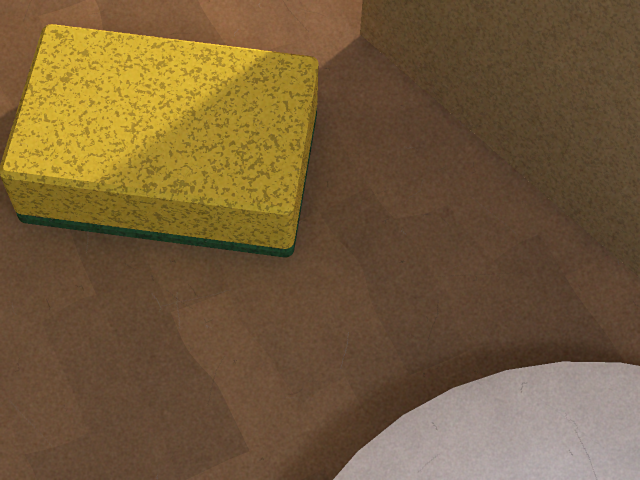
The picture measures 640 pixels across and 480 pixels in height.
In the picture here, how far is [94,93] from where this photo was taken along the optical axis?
0.430 metres

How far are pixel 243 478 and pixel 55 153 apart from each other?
0.429ft

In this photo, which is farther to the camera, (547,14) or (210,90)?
(210,90)

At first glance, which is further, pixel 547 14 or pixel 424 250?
pixel 424 250

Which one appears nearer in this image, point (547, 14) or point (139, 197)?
point (547, 14)

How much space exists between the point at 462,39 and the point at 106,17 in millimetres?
154

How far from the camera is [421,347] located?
1.395ft

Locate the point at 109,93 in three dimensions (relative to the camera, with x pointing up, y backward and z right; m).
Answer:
(0.053, -0.430, -0.076)

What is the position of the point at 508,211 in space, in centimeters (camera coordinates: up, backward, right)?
(1.1, -45.2, 7.2)

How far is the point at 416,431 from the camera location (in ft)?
1.283

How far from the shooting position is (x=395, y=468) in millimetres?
387

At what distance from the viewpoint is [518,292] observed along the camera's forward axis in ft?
1.431

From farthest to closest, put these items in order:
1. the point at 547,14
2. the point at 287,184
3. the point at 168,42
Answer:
the point at 168,42, the point at 287,184, the point at 547,14

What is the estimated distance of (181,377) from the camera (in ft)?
1.373

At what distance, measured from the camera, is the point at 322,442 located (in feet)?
1.339

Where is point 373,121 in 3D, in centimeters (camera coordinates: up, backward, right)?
(4.7, -47.0, 2.1)

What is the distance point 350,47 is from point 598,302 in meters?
0.145

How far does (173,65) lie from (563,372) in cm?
17.8

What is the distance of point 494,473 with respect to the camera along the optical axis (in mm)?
393

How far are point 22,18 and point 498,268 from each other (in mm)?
220

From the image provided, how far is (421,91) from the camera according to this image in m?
0.477

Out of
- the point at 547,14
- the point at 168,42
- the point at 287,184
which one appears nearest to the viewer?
the point at 547,14

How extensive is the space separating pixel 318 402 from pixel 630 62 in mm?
155
